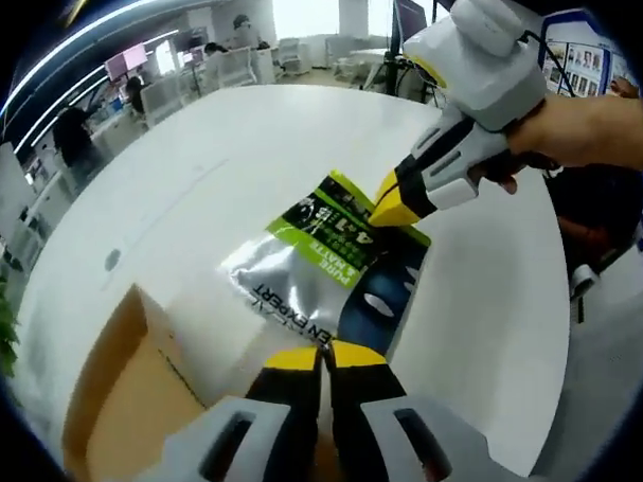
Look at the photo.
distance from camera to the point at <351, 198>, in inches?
Maybe 7.9 in.
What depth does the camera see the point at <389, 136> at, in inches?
I'd say 13.7 in.
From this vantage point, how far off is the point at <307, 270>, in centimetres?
16.3 cm or so.
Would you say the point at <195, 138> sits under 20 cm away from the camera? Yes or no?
No
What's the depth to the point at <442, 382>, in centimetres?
13.3 cm or so.
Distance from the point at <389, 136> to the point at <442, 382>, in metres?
Just about 0.368 m.
